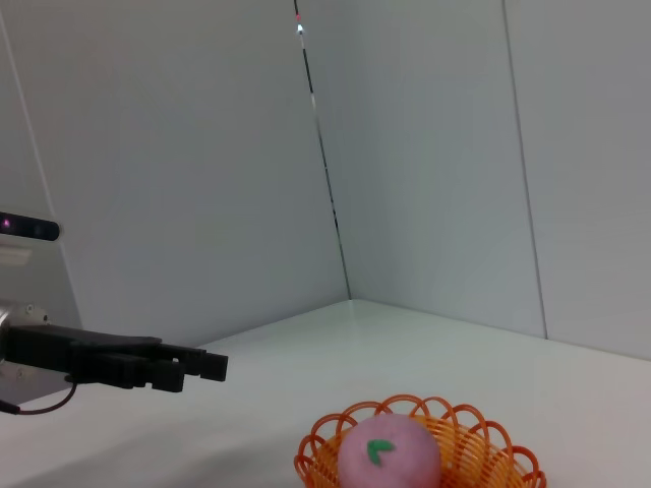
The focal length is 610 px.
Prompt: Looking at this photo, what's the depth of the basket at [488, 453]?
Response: about 39.0 cm

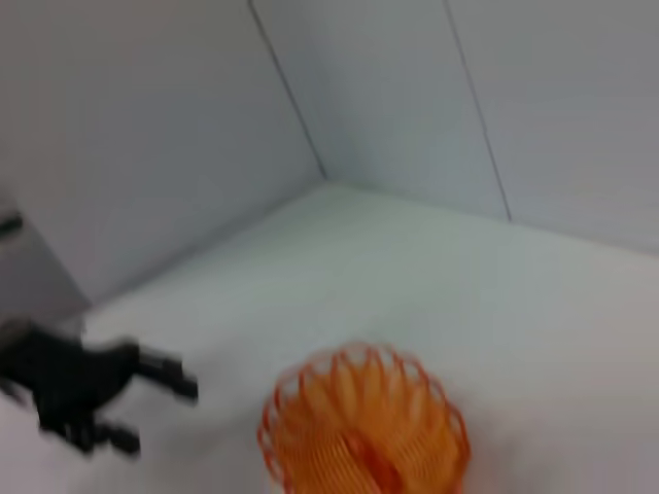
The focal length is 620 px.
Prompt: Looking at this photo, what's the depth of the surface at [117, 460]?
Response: about 54.6 cm

